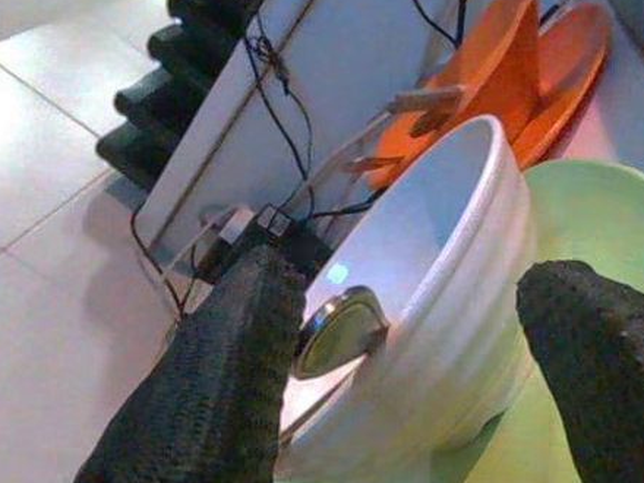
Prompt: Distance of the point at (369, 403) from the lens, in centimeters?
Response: 15.6

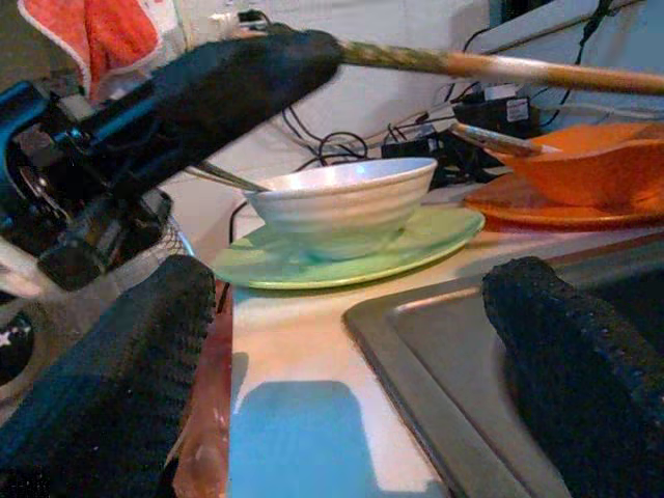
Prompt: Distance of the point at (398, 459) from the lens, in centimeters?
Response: 14.1

